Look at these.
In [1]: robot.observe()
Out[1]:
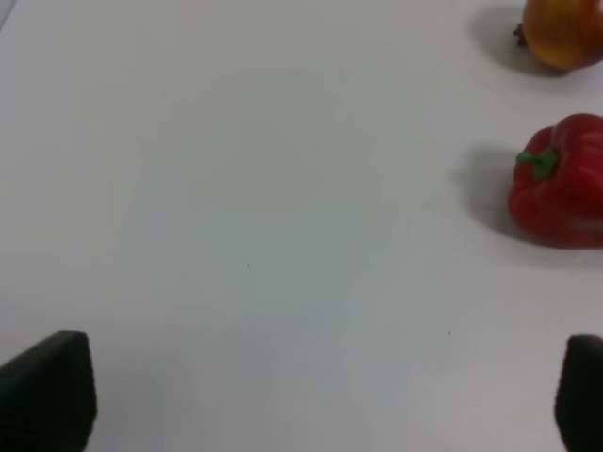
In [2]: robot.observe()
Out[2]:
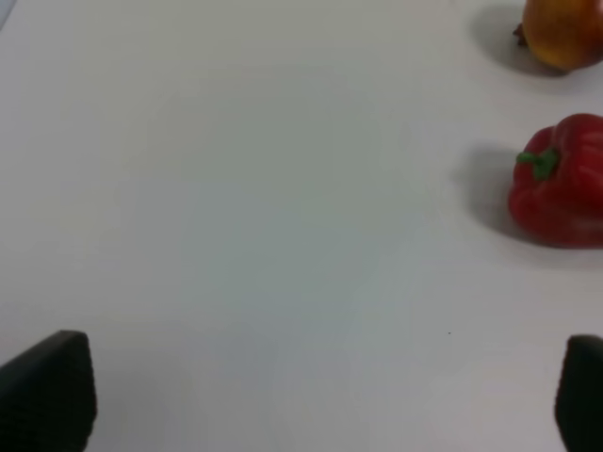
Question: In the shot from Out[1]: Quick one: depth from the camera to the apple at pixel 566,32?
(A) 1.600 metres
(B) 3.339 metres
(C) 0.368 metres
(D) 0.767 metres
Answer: C

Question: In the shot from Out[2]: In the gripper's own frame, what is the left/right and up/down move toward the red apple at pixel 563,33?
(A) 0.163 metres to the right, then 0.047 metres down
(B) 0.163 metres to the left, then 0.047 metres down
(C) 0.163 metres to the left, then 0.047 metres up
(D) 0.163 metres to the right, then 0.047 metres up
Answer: D

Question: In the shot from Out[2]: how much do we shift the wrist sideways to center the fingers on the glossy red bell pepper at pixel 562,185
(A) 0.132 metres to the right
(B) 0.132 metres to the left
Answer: A

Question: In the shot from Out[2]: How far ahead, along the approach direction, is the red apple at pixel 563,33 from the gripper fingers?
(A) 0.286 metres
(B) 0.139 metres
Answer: A

